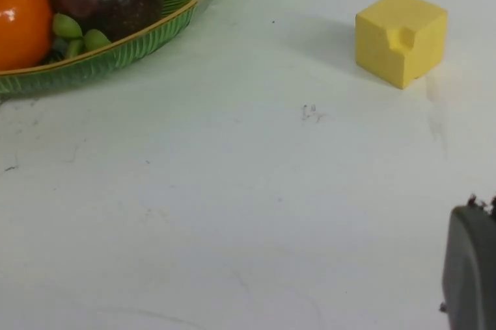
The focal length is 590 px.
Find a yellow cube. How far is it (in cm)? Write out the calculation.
Location: (401, 37)
Edge pixels: (355, 21), (442, 56)
Size in the image = √((442 − 355)² + (56 − 21)²) = 94 px
Real size ≈ 5.2 cm
Distance from the camera = focal length × real size / size in the image = 590 × 5.2 / 94 = 32.6 cm
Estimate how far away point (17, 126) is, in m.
0.340
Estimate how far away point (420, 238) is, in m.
0.253
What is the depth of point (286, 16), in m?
0.386
